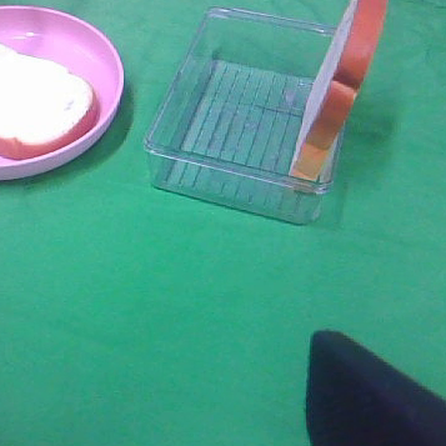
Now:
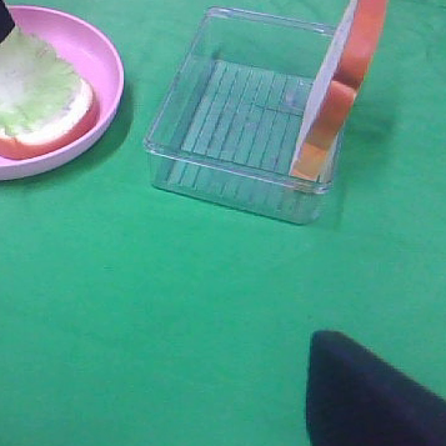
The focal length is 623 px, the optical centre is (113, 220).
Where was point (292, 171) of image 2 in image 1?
[292, 171]
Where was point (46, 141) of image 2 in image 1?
[47, 141]
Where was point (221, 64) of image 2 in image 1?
[221, 64]
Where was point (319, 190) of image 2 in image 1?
[319, 190]
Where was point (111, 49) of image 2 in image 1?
[111, 49]
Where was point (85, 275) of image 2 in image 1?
[85, 275]
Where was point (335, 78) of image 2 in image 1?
[335, 78]
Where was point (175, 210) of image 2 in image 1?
[175, 210]
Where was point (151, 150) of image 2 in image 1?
[151, 150]
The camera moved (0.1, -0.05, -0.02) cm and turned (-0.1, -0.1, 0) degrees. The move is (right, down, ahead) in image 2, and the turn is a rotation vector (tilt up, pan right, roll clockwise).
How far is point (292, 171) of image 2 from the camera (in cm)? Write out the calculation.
Match in image 1: (292, 171)
Lens distortion: small
With the camera's turn undone = (292, 171) rotated by (0.1, 0.1, 0) degrees = (293, 170)
Parallax in x = 293 - 292 = 1 px, too small to triangulate
Depth by eye ~ 46.0 cm
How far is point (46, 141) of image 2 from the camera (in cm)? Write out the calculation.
Match in image 1: (47, 141)
Lens distortion: small
With the camera's turn undone = (47, 141) rotated by (0.1, 0.1, 0) degrees = (48, 140)
Parallax in x = 48 - 46 = 2 px, too small to triangulate
Depth by eye ~ 47.2 cm
